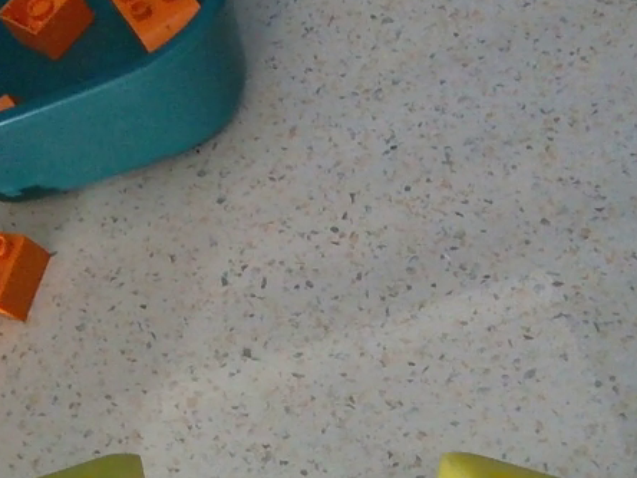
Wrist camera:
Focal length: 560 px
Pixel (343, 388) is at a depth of 19.6 cm.
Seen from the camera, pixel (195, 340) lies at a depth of 21.2 cm.
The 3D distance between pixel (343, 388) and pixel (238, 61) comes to 13.6 cm.
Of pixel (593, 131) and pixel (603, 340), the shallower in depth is pixel (603, 340).
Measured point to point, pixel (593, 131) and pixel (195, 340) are 17.4 cm apart.
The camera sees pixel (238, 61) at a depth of 23.1 cm.
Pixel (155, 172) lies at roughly 24.8 cm from the camera.
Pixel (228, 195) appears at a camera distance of 23.7 cm.
